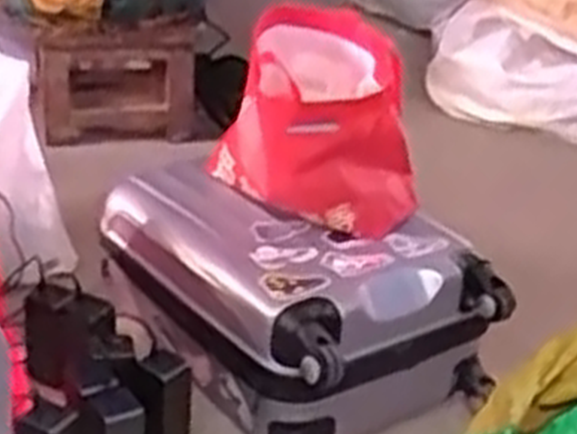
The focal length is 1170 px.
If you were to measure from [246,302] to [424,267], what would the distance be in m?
0.232

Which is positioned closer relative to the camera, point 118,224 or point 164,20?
point 118,224

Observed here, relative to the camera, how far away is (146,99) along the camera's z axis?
2387 mm

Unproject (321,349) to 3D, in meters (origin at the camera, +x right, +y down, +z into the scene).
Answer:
(0.037, 0.149, 1.308)

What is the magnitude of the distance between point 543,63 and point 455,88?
211 millimetres

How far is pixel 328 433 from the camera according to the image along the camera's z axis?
4.640 ft

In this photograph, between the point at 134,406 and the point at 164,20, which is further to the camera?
the point at 164,20

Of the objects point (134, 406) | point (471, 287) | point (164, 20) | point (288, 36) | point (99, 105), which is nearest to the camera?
point (134, 406)

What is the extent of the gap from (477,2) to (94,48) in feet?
2.901

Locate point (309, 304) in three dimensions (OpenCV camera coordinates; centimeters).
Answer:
(2.5, 10.5, 139.1)

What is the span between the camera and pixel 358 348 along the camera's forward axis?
1.421 metres

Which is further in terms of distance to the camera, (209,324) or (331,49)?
(331,49)

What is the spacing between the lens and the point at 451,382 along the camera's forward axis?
5.111 feet

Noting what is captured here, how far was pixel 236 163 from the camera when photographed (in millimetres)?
1546

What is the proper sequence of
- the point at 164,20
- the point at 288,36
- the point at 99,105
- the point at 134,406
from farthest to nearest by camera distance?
the point at 99,105 > the point at 164,20 > the point at 288,36 > the point at 134,406

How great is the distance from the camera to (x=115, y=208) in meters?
1.638

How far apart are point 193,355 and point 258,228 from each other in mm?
183

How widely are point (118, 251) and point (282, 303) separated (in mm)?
293

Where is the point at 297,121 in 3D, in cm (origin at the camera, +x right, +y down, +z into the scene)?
(1.1, -11.5, 141.8)

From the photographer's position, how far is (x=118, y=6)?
2057 millimetres

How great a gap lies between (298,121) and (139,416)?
0.399 metres

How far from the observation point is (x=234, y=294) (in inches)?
55.68

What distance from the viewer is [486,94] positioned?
252.8 cm
